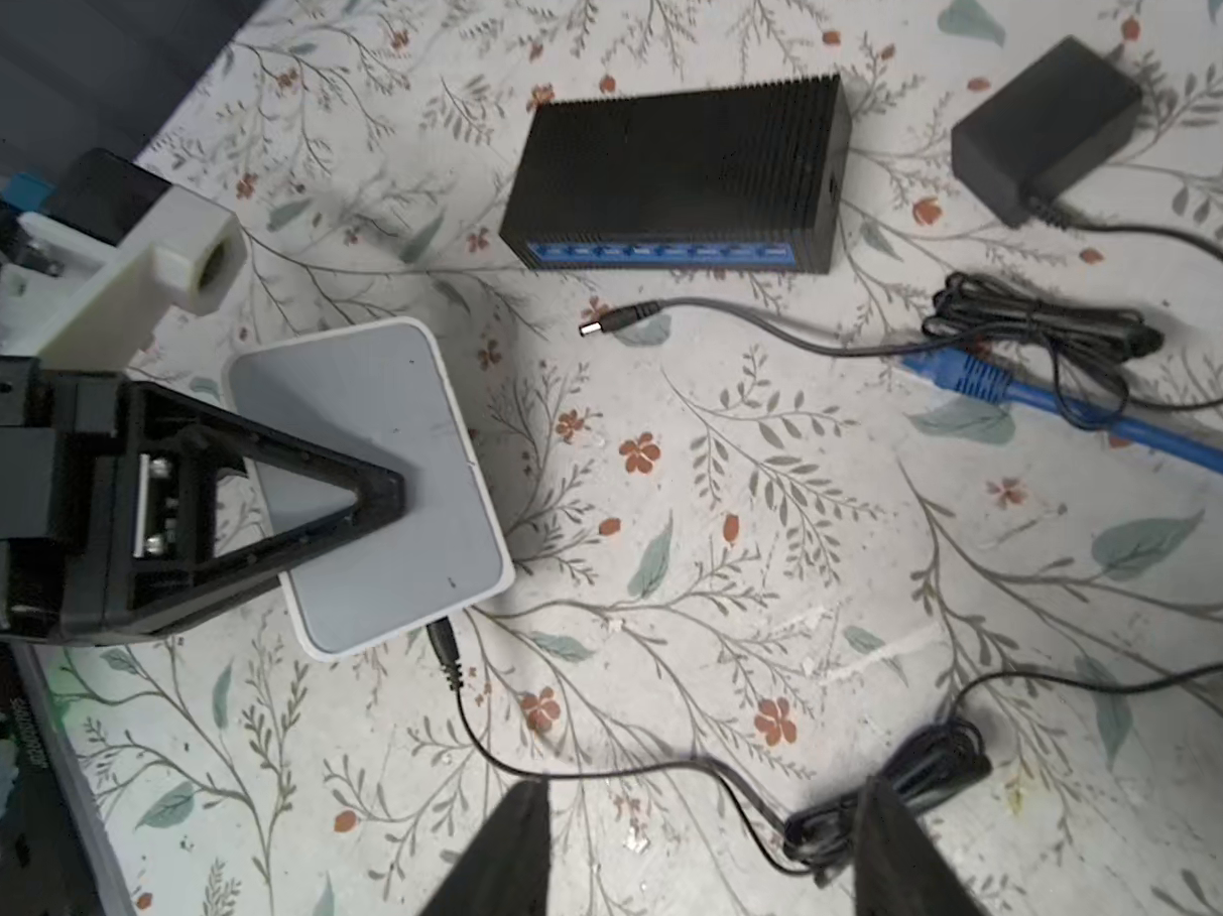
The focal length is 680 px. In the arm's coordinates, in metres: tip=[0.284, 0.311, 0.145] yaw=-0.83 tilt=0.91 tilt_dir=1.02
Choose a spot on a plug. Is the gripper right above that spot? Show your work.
Plug: pixel (1049, 128)
Going straight down, the gripper lands at: (835, 772)
Offset right in the picture ≈ 0.090 m
Offset up in the picture ≈ 0.183 m
Picture right, in the arm's axes = (cos(yaw), sin(yaw)) = (cos(-0.83), sin(-0.83)) = (0.675, -0.738)
Picture up, in the arm's axes = (-sin(yaw), cos(yaw)) = (0.738, 0.675)
Move = offset right · picture right + offset up · picture up = 0.090 · (0.675, -0.738) + 0.183 · (0.738, 0.675) = (0.196, 0.057) m
New position = tip + move = (0.284, 0.311) + (0.196, 0.057) = (0.480, 0.368) m
Distance to move = √(0.196² + 0.057²) = 0.204 m
Lined up (within 0.02 m)? 0.204 ≥ 0.02, so no
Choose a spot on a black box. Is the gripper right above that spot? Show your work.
Black box: pixel (679, 178)
Going straight down, the gripper lands at: (835, 772)
Offset right in the picture ≈ -0.042 m
Offset up in the picture ≈ 0.201 m
Picture right, in the arm's axes = (cos(yaw), sin(yaw)) = (cos(-0.83), sin(-0.83)) = (0.675, -0.738)
Picture up, in the arm's axes = (-sin(yaw), cos(yaw)) = (0.738, 0.675)
Move = offset right · picture right + offset up · picture up = -0.042 · (0.675, -0.738) + 0.201 · (0.738, 0.675) = (0.120, 0.167) m
New position = tip + move = (0.284, 0.311) + (0.120, 0.167) = (0.404, 0.478) m
Distance to move = √(0.120² + 0.167²) = 0.206 m
Lined up (within 0.02 m)? 0.206 ≥ 0.02, so no
